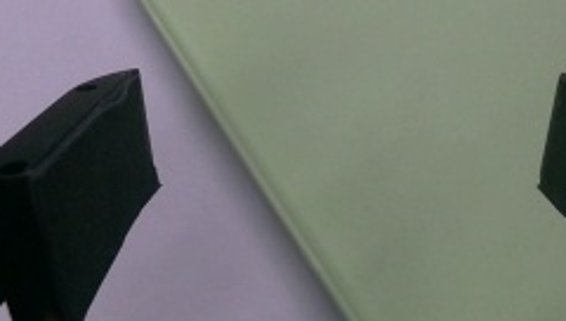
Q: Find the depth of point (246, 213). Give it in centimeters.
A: 19.6 cm
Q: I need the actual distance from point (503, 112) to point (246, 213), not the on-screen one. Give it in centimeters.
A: 11.5 cm
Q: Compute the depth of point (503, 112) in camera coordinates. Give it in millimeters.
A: 210 mm
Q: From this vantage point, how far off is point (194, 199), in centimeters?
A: 20.0 cm
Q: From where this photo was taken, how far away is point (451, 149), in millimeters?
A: 203 mm
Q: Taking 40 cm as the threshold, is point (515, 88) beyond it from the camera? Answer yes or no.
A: no
